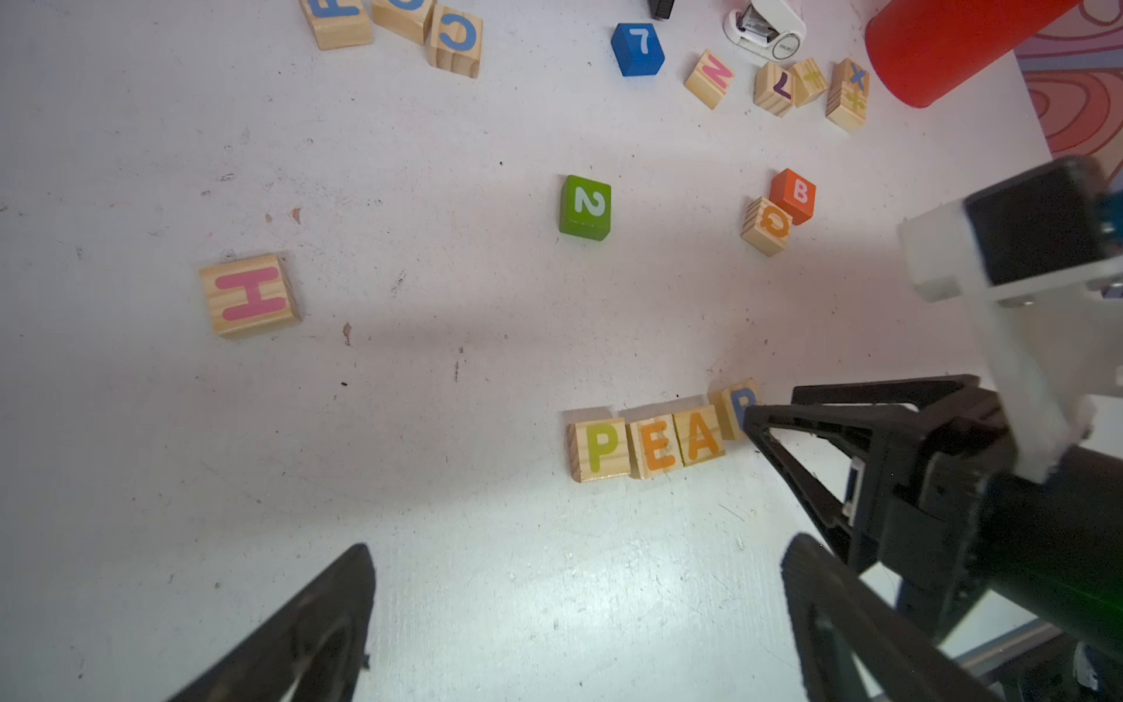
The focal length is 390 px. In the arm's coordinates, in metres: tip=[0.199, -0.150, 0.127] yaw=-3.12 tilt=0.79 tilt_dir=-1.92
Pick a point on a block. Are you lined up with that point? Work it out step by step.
Block: pixel (251, 303)
Spot straight below the gripper: (484, 508)
Offset right in the picture ≈ -0.109 m
Offset up in the picture ≈ 0.087 m
Picture right, in the arm's axes = (cos(yaw), sin(yaw)) = (cos(-3.12), sin(-3.12)) = (-1.000, -0.022)
Picture up, in the arm's axes = (-sin(yaw), cos(yaw)) = (0.022, -1.000)
Move = offset right × picture right + offset up × picture up = -0.109 × (-1.000, -0.022) + 0.087 × (0.022, -1.000) = (0.111, -0.085) m
Target = tip + move = (0.199, -0.150) + (0.111, -0.085) = (0.310, -0.235) m
Length of the move = √(0.111² + (-0.085)²) = 0.140 m
Lined up (within 0.02 m)? 0.140 ≥ 0.02, so no
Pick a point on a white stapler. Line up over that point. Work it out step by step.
White stapler: pixel (766, 30)
Spot straight below the gripper: (484, 508)
Offset right in the picture ≈ 0.218 m
Offset up in the picture ≈ 0.349 m
Picture right, in the arm's axes = (cos(yaw), sin(yaw)) = (cos(-3.12), sin(-3.12)) = (-1.000, -0.022)
Picture up, in the arm's axes = (-sin(yaw), cos(yaw)) = (0.022, -1.000)
Move = offset right × picture right + offset up × picture up = 0.218 × (-1.000, -0.022) + 0.349 × (0.022, -1.000) = (-0.210, -0.354) m
Target = tip + move = (0.199, -0.150) + (-0.210, -0.354) = (-0.011, -0.504) m
Length of the move = √((-0.210)² + (-0.354)²) = 0.412 m
Lined up already (within 0.02 m)? 0.412 ≥ 0.02, so no
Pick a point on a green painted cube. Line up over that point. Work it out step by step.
Green painted cube: pixel (586, 196)
Spot straight below the gripper: (484, 508)
Offset right in the picture ≈ 0.052 m
Offset up in the picture ≈ 0.169 m
Picture right, in the arm's axes = (cos(yaw), sin(yaw)) = (cos(-3.12), sin(-3.12)) = (-1.000, -0.022)
Picture up, in the arm's axes = (-sin(yaw), cos(yaw)) = (0.022, -1.000)
Move = offset right × picture right + offset up × picture up = 0.052 × (-1.000, -0.022) + 0.169 × (0.022, -1.000) = (-0.048, -0.170) m
Target = tip + move = (0.199, -0.150) + (-0.048, -0.170) = (0.151, -0.320) m
Length of the move = √((-0.048)² + (-0.170)²) = 0.177 m
Lined up already (within 0.02 m)? 0.177 ≥ 0.02, so no
